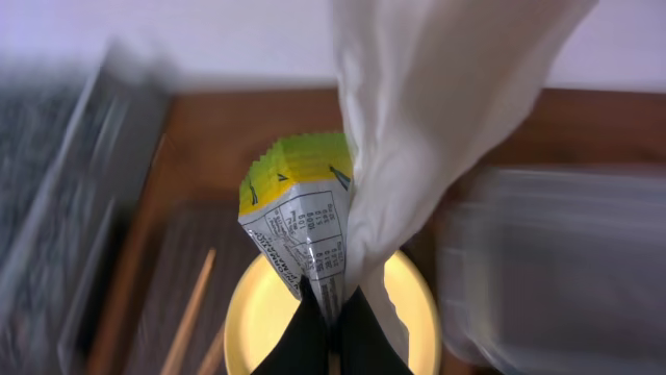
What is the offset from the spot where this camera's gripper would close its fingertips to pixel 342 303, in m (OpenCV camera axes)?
(0.003, -0.008, -0.018)

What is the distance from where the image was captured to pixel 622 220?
0.309m

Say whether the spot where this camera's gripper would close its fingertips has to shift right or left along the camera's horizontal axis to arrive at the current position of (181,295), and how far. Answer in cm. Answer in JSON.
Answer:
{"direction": "left", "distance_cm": 15.4}

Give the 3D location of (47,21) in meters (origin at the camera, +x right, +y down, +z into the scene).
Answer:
(-0.273, -0.159, 0.323)

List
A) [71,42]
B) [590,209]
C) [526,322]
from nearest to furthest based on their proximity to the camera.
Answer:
[526,322] → [590,209] → [71,42]

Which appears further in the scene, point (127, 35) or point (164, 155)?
point (164, 155)

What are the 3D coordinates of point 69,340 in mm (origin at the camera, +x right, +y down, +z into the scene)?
(-242, 143, 310)

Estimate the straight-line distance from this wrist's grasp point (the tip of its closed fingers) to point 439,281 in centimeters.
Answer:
25.1

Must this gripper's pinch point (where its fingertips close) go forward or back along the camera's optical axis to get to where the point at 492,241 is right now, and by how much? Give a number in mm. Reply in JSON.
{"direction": "forward", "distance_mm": 225}

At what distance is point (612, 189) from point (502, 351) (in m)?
0.191

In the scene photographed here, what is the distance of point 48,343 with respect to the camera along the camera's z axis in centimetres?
29.3

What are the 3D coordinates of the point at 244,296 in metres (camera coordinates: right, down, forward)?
(-0.083, 0.107, 0.326)

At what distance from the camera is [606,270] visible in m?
0.295

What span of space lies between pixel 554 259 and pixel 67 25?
1.681 ft

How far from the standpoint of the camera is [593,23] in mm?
295

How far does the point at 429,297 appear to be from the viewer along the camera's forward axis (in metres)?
0.307

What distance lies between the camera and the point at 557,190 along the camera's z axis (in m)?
0.331

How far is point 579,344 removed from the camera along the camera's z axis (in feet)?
0.917

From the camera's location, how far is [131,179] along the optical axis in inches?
15.25

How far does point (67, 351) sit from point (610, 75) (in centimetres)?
60.1

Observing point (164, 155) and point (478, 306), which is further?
point (164, 155)

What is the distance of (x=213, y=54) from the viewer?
35.5cm

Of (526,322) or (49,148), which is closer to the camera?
(526,322)

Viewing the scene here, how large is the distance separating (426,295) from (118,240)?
1.081 ft

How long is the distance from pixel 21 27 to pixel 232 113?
0.215 meters

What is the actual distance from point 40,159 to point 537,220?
477 mm

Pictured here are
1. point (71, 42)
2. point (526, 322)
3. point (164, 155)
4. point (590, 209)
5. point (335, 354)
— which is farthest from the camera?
point (164, 155)
